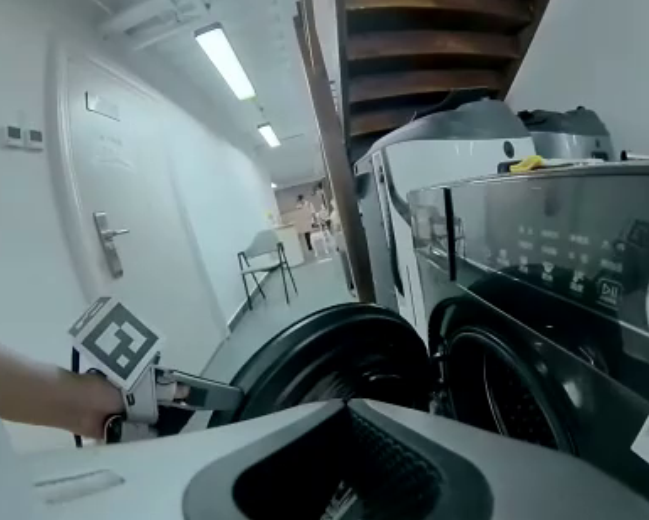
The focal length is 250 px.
Depth estimate for pixel (376, 289), please. Say it as you would aloud.
=> four feet
Is pixel (221, 343) more distant from the camera than 5 feet?
=> yes
Okay, pixel (321, 107) versus pixel (353, 81): which one's closer to the camera?
=> pixel (353, 81)
Camera distance of pixel (334, 186)? Say it as you would aloud.
=> six feet
Report the point-to-point distance between pixel (376, 289) and pixel (218, 355). Say it as you would aloud.
=> five feet
